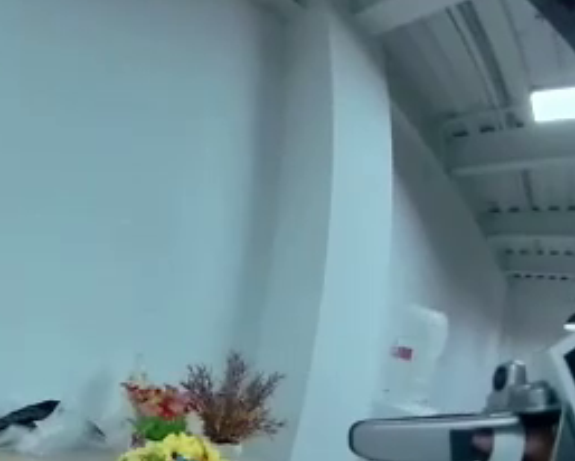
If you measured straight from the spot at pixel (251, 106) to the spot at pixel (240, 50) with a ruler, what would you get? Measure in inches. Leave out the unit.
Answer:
9.7
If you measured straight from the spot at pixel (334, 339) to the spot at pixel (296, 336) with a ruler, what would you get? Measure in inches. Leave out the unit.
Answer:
5.7
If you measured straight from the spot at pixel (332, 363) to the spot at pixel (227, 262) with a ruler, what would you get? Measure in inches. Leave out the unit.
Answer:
20.3
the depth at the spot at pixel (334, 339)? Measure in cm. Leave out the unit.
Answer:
121.9
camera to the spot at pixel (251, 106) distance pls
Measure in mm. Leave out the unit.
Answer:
1373
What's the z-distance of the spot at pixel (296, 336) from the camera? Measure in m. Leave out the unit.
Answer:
1.173
